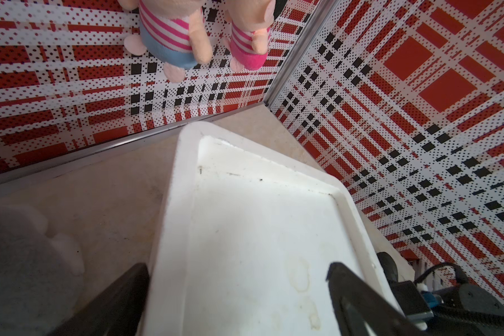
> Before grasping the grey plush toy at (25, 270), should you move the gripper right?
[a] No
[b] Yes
a
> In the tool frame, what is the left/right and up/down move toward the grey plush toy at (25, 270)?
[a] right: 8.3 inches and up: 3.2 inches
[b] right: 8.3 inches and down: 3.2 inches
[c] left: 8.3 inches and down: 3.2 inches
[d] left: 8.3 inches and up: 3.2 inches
c
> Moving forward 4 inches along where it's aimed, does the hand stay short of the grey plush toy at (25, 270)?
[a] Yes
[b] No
b
